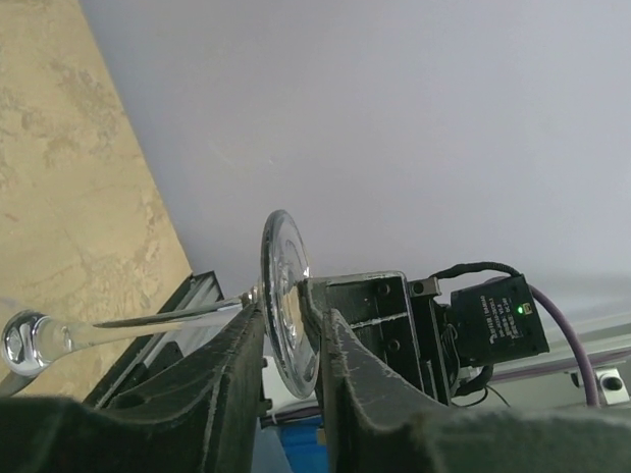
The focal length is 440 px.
(1) Say the depth of the spot at (x=437, y=93). Measure in centimetres.
Solution: The camera sees the spot at (x=437, y=93) at a depth of 67.2 cm.
(2) Say the depth of the spot at (x=7, y=262). Measure in centimetres.
Solution: The camera sees the spot at (x=7, y=262) at a depth of 39.1 cm.
(3) Say the depth of the spot at (x=215, y=123). Measure in centimetres.
Solution: The camera sees the spot at (x=215, y=123) at a depth of 70.3 cm.
